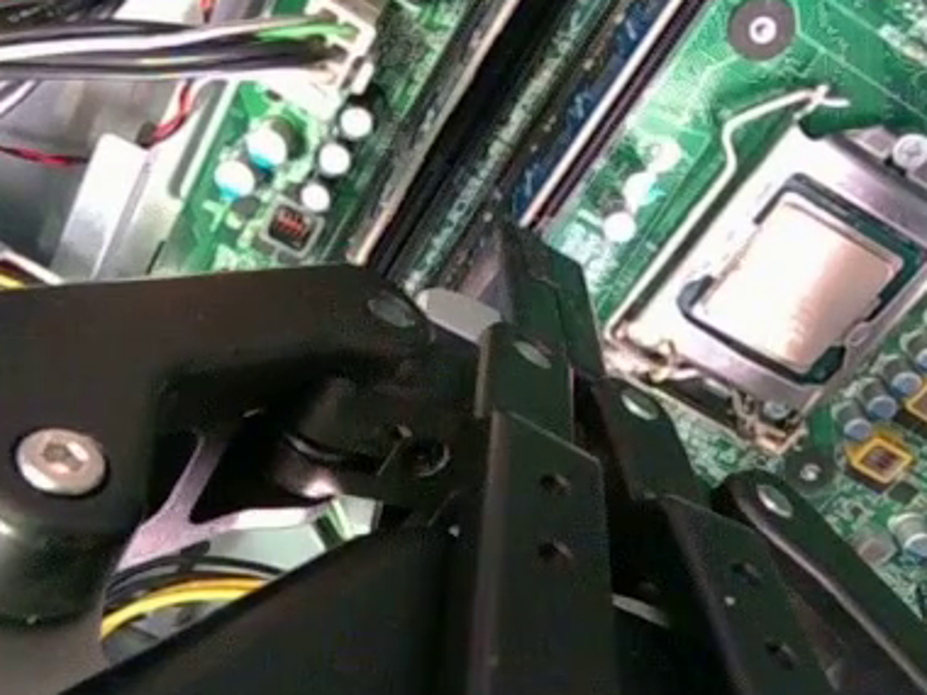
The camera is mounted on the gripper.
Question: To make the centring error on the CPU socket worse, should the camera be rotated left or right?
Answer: left

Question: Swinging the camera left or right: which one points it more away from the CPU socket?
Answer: left

